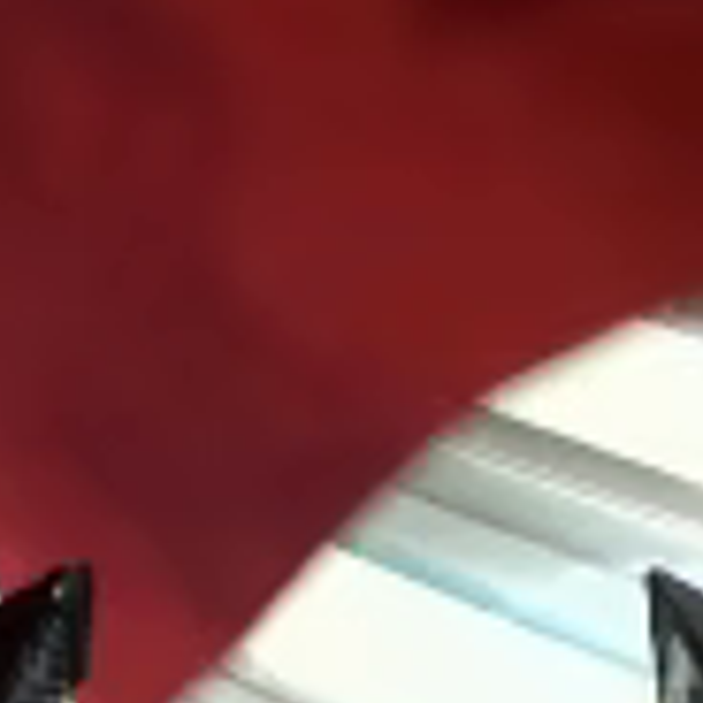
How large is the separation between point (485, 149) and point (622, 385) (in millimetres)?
31

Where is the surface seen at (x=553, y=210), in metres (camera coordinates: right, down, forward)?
(0.020, -0.014, 0.178)

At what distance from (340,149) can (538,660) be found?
0.263ft

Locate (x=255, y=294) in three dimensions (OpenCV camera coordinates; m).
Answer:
(-0.012, -0.007, 0.211)

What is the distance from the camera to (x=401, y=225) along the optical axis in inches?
7.53

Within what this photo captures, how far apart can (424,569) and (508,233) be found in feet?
0.21

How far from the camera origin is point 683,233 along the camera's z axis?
0.17m

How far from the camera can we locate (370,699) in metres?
0.26

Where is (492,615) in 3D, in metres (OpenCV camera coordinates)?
(0.019, 0.035, 0.230)

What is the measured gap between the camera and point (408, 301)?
7.80 inches

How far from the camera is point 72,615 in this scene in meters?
0.16

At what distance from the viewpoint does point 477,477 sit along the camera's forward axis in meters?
0.21

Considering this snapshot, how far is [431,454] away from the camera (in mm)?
216

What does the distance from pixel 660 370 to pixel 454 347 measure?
0.083ft

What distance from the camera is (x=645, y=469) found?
0.20 meters

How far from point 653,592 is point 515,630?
0.224ft

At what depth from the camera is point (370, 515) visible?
0.759 ft
